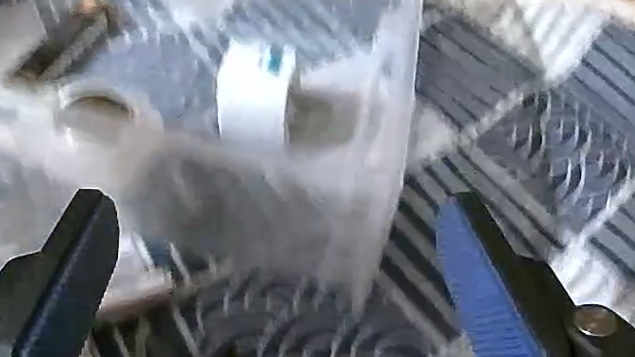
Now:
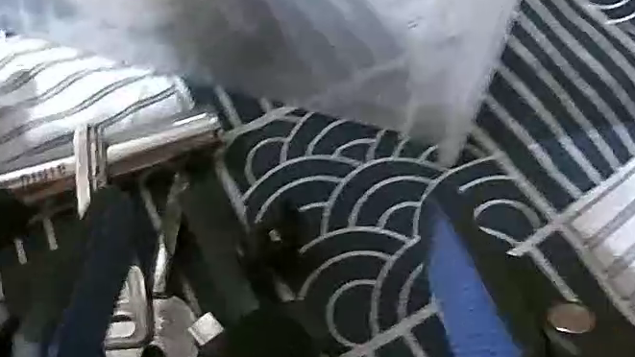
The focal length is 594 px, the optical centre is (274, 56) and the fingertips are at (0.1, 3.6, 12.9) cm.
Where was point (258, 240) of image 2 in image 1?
out of view
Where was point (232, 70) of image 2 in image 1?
[184, 234]
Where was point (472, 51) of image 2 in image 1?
[378, 211]
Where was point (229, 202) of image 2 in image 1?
[184, 344]
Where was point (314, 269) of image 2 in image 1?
out of view
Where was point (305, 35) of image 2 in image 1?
[242, 204]
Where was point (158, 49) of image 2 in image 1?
[121, 214]
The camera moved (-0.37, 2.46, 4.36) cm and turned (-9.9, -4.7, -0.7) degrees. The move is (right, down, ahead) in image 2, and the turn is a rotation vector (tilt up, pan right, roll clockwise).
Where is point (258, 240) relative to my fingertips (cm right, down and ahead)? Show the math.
Match in image 1: out of view, so can't triangulate
Depth ~ 13.8 cm
Right of the camera = (x - centre x) * depth / focal length = (258 - 274) * 13.8 / 594 = -0.4 cm
Down from the camera = (y - centre y) * depth / focal length = (240 - 56) * 13.8 / 594 = 4.3 cm
Offset = (right, down, depth) - fingertips = (-0.4, 4.3, 13.8) - (0.1, 3.6, 12.9) = (-0.5, 0.7, 0.9) cm
Between the fingers? maybe
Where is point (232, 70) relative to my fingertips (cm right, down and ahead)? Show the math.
Match in image 1: (184, 234)
Lens distortion: too large to triangulate
Depth ~ 17.4 cm
Right of the camera = (x - centre x) * depth / focal length = (232 - 274) * 17.4 / 594 = -1.2 cm
Down from the camera = (y - centre y) * depth / focal length = (70 - 56) * 17.4 / 594 = 0.4 cm
Offset = (right, down, depth) - fingertips = (-1.2, 0.4, 17.4) - (0.1, 3.6, 12.9) = (-1.3, -3.2, 4.5) cm
Between the fingers? no
